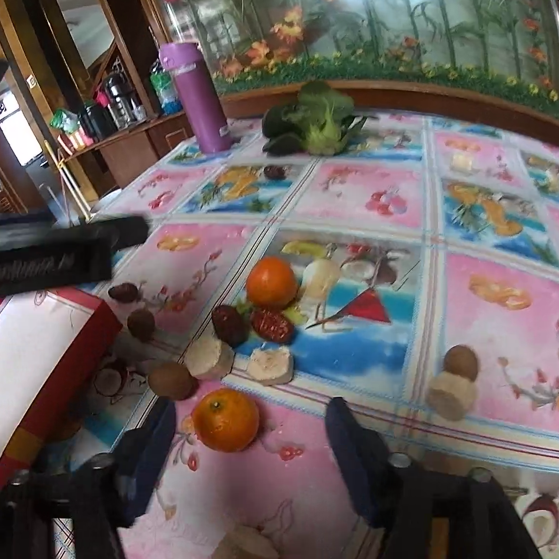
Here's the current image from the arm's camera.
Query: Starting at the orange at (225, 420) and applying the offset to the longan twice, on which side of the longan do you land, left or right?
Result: Right
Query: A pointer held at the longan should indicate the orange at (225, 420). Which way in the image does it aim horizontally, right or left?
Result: Left
